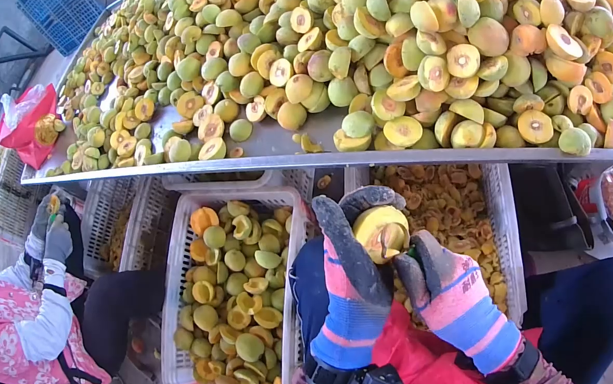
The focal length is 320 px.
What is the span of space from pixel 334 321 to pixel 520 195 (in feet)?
2.213

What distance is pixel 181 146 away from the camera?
2.167 feet

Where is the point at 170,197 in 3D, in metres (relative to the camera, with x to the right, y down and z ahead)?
(-0.490, 0.022, 1.071)

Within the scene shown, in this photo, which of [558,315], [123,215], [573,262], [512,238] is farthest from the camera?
[123,215]

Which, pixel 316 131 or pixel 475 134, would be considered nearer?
pixel 475 134

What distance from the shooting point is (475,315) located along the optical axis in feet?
0.827

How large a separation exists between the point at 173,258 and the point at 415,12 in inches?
29.83

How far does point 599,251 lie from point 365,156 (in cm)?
71.4

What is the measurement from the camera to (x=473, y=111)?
45.2 cm

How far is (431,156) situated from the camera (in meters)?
0.466

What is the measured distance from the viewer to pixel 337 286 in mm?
266

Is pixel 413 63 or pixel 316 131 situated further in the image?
pixel 316 131

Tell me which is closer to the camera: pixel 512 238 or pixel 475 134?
pixel 475 134

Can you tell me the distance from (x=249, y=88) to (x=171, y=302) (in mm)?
550

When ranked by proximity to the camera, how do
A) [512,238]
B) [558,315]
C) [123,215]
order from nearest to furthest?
[558,315] → [512,238] → [123,215]

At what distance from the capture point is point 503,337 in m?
0.240

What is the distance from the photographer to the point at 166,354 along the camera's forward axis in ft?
2.260

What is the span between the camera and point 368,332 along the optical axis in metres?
0.271

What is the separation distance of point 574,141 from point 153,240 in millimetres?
1170

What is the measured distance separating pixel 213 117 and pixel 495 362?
0.665 metres

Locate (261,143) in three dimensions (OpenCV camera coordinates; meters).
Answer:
(-0.094, -0.098, 0.655)

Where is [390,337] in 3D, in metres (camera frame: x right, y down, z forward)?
(0.121, 0.229, 0.453)

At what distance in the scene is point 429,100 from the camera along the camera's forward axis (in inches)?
18.74
